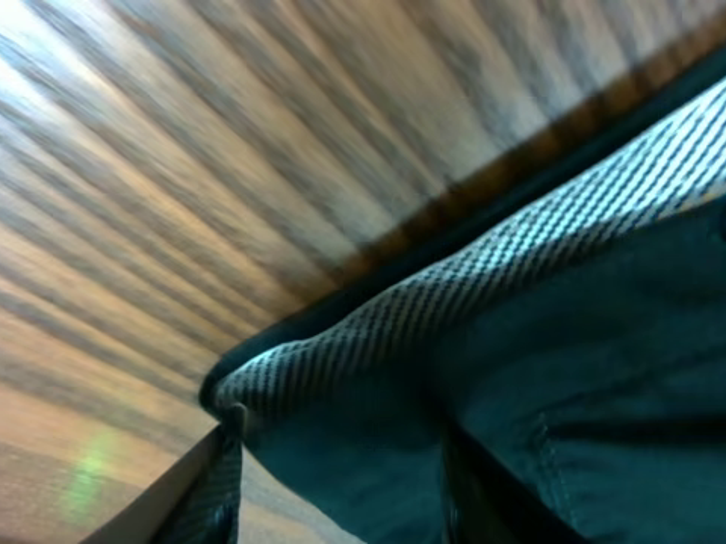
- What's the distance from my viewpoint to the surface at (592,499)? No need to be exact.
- 5 in
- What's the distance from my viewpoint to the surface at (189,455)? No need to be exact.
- 3 in
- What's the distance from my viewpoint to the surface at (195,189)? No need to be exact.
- 3 in
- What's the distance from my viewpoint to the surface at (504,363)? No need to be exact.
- 4 in
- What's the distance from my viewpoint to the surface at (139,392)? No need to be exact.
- 4 in
